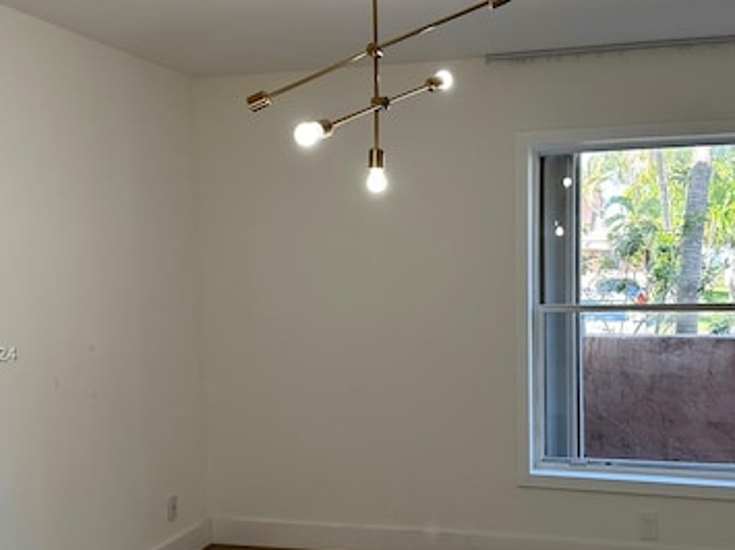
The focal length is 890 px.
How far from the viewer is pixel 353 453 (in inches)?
175

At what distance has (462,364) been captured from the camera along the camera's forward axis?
14.0ft

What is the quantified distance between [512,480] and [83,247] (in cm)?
222

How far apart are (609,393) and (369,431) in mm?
1203

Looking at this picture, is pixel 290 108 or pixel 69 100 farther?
pixel 290 108

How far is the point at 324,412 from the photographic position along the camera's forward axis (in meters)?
4.51

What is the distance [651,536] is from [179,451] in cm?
234

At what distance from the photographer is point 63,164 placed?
12.1ft

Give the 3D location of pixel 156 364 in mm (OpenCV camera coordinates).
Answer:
(-1010, 438, 4287)

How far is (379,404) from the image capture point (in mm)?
4403

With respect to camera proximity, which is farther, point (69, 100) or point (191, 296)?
point (191, 296)

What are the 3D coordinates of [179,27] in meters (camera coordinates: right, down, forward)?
(-0.75, -0.98, 3.70)

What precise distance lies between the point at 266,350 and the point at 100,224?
3.66 ft

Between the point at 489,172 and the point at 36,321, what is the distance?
82.6 inches

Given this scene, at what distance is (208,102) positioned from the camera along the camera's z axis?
467 cm

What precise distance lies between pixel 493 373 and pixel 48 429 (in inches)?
78.4

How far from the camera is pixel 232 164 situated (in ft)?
15.2

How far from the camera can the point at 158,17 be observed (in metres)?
3.55

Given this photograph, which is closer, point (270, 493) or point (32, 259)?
point (32, 259)

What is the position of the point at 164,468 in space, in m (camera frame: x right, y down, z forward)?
(-0.99, 0.95, 4.33)

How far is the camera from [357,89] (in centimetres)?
444
